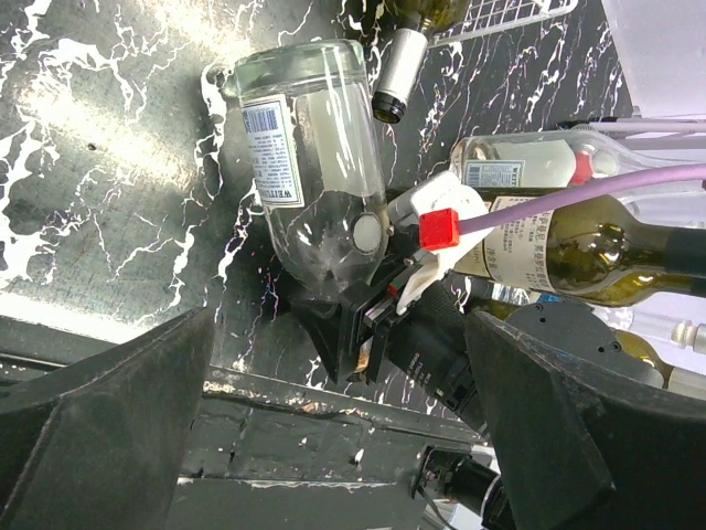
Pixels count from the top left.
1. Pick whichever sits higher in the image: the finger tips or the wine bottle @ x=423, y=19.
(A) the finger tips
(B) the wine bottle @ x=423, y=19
B
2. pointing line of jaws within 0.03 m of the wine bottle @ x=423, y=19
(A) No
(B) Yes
A
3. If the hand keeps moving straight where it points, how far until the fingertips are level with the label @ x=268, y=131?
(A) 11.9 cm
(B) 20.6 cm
A
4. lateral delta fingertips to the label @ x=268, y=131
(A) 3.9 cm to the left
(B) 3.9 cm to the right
A
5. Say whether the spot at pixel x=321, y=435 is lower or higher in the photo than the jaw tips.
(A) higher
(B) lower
B
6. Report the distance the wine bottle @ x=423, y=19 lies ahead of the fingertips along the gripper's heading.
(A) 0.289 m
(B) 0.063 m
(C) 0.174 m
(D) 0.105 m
A
